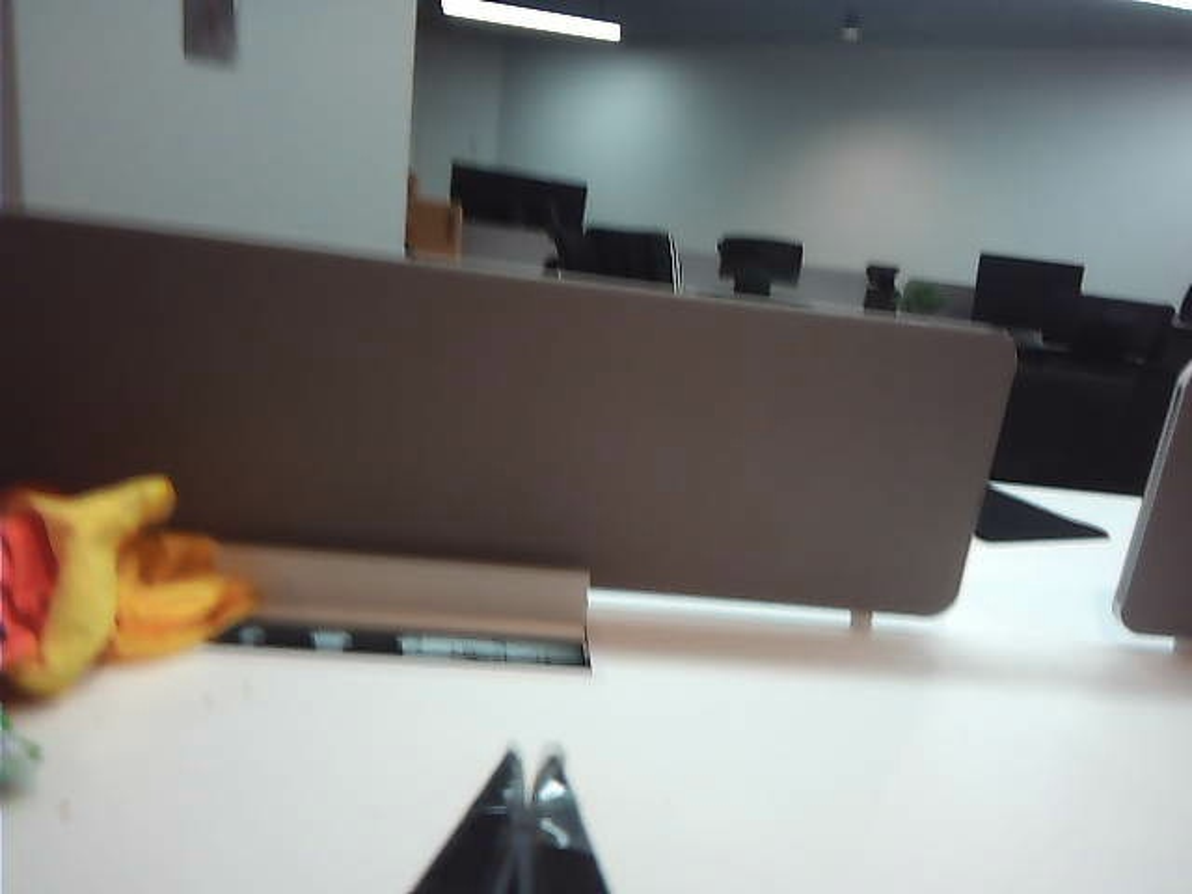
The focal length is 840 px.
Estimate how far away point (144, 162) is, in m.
2.006
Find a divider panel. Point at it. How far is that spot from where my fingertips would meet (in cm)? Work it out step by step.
Where the fingertips would meet: pixel (529, 788), depth ≈ 9.5 cm
Divider panel: pixel (505, 438), depth ≈ 84.7 cm
Forward = object depth − fingertip depth = 84.7 − 9.5 = 75.2 cm
Right of the fingertips ≈ -9.8 cm
Down from the fingertips ≈ -4.9 cm
Total distance = √(forward² + right² + down²) = √(75.2² + (-9.8)² + (-4.9)²) = 76.0 cm
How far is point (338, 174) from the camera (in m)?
2.363
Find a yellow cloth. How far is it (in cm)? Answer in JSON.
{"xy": [112, 580], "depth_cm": 71.3}
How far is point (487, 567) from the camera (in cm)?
86.3
